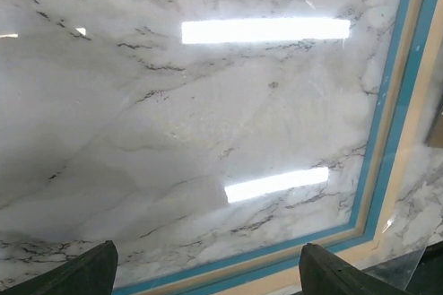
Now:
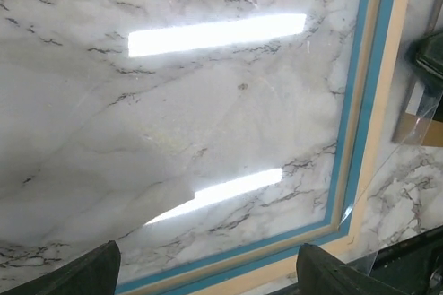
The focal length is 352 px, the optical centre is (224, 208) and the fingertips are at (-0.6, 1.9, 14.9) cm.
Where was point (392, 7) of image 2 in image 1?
[437, 1]
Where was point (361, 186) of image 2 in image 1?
[390, 189]
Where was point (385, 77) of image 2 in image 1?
[423, 76]
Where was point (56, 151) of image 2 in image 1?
[83, 147]
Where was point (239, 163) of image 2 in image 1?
[265, 164]
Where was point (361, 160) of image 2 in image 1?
[392, 162]
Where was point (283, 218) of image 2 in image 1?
[307, 220]
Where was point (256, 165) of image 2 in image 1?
[282, 166]
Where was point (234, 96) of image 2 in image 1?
[264, 94]
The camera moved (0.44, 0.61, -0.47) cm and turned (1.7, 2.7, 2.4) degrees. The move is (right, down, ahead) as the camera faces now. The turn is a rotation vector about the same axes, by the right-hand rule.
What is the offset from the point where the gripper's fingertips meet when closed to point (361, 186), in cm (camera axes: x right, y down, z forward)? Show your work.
In image 1: (390, 189)
Lens distortion: small
Corrected for the turn = (390, 189) rotated by (-1.7, -2.7, -2.4) degrees = (369, 193)
Parallax in x = 369 - 361 = 8 px, too small to triangulate
Estimated depth: about 25.1 cm
Right of the camera = (x - centre x) * depth / focal length = (361 - 224) * 25.1 / 352 = 9.8 cm
Down from the camera = (y - centre y) * depth / focal length = (186 - 208) * 25.1 / 352 = -1.6 cm
Offset = (right, down, depth) - fingertips = (9.8, -1.6, 25.1) - (-0.6, 1.9, 14.9) = (10.4, -3.5, 10.2) cm
If I closed now, would that point be between the fingertips? no
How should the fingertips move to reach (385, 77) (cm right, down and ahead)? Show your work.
In image 1: (423, 76)
Lens distortion: small
Corrected for the turn = (423, 76) rotated by (-1.7, -2.7, -2.4) degrees = (394, 83)
Parallax in x = 394 - 385 = 9 px, too small to triangulate
Estimated depth: about 22.2 cm
Right of the camera = (x - centre x) * depth / focal length = (385 - 224) * 22.2 / 352 = 10.2 cm
Down from the camera = (y - centre y) * depth / focal length = (77 - 208) * 22.2 / 352 = -8.3 cm
Offset = (right, down, depth) - fingertips = (10.2, -8.3, 22.2) - (-0.6, 1.9, 14.9) = (10.8, -10.2, 7.3) cm
If I closed now, would that point be between the fingertips? no
